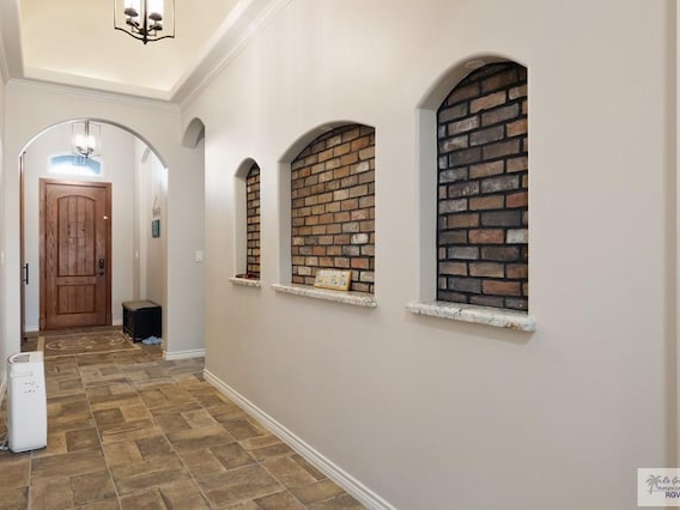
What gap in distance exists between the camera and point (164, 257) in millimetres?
5637

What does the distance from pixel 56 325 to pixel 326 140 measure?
6.55m

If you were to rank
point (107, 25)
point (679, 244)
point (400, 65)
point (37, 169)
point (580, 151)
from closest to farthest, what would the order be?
point (679, 244) → point (580, 151) → point (400, 65) → point (107, 25) → point (37, 169)

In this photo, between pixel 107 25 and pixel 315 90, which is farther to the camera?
pixel 107 25

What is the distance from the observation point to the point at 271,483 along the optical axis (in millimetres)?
2571

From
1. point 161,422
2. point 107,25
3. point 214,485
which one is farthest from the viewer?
point 107,25

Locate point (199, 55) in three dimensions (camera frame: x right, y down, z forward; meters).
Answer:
(-1.23, -1.74, 4.24)

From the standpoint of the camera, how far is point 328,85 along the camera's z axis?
2.60 meters

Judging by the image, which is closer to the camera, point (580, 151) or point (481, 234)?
point (580, 151)

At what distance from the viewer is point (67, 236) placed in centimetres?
758

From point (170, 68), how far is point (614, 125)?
16.8 ft

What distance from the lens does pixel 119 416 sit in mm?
3632

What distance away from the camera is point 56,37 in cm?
491

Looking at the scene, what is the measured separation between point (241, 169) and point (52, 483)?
7.90 ft

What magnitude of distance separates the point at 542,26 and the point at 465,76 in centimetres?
42

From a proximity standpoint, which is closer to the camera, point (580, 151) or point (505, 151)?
point (580, 151)

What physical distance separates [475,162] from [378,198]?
50 cm

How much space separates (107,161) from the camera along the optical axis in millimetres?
7896

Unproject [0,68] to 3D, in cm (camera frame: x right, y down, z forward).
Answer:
(-276, -151, 395)

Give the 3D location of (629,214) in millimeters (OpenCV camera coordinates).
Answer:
(778, -108, 1296)

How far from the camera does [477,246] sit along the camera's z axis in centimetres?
188

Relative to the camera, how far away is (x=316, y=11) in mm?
2726

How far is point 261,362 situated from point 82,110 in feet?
11.3
